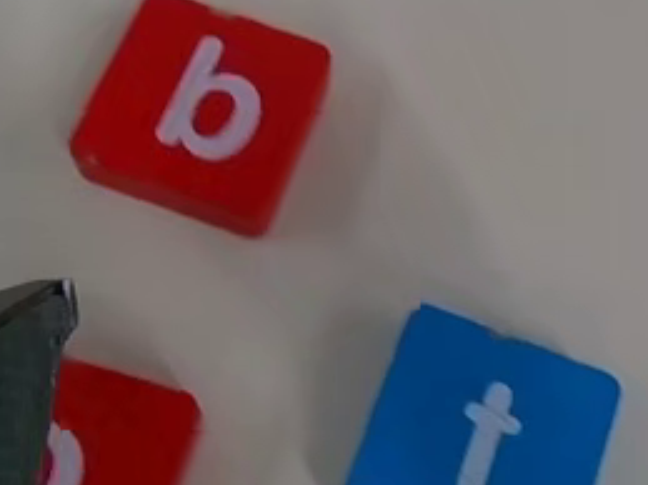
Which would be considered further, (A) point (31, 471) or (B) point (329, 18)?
(B) point (329, 18)

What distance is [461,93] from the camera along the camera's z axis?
0.531ft

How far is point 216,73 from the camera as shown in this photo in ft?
0.51

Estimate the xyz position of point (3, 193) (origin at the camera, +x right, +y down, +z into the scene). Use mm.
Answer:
(-49, -8, 154)

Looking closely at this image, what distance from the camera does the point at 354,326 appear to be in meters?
0.15

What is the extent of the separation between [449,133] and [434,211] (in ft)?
0.05

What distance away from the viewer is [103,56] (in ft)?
0.54

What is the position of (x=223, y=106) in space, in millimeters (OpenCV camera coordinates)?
(-15, -21, 153)

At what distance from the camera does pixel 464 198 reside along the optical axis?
155 millimetres

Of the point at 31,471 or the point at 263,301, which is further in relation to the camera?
the point at 263,301

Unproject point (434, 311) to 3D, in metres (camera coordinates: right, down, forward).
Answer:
(0.016, 0.010, 0.141)

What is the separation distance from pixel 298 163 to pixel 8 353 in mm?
78

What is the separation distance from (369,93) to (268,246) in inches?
1.22

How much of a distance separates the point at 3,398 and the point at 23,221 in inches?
2.83

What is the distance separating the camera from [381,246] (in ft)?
0.50

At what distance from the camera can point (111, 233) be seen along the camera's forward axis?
6.04 inches

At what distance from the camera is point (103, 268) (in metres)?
0.15

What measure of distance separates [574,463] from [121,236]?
7.5cm

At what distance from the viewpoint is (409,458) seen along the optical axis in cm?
13.5

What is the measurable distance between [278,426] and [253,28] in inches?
2.46
